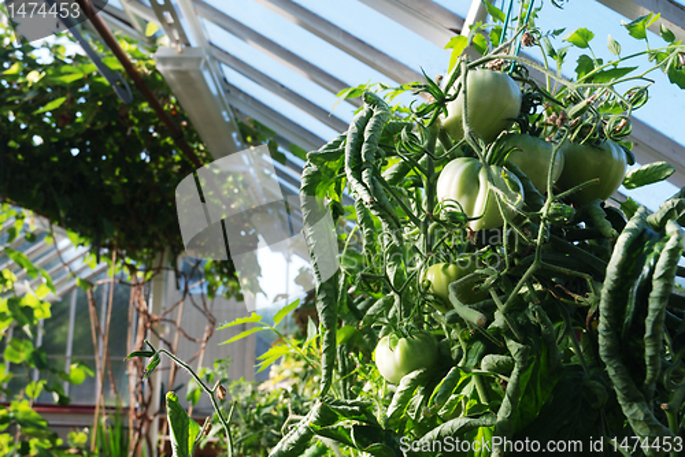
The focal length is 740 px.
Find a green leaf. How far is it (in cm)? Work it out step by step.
Pixel: (648, 174)
Opposite edges: (624, 182), (674, 167)
Size in the image = √((674 − 624)² + (182 − 167)²) = 52 px
Actual size ≈ 5.3 cm
Depth = focal length × actual size / size in the image = 740 × 5.3 / 52 = 75.4 cm
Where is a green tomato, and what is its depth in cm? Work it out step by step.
Pixel: (478, 190)
Opposite edges: (440, 174), (519, 207)
Size in the image = √((519 − 440)² + (207 − 174)²) = 86 px
Actual size ≈ 7.6 cm
Depth = focal length × actual size / size in the image = 740 × 7.6 / 86 = 65.4 cm
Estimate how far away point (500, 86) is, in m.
0.665
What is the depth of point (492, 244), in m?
0.677
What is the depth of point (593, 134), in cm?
68.8
